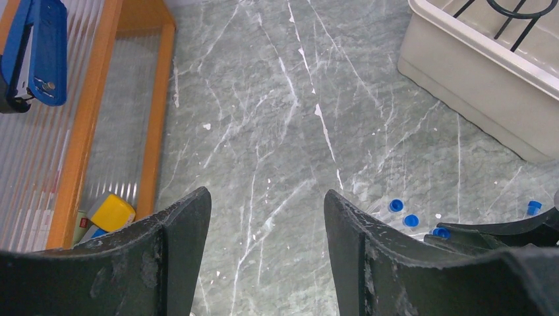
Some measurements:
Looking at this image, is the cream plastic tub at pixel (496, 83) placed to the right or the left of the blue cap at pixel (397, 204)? right
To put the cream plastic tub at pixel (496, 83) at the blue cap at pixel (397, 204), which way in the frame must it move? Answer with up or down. down
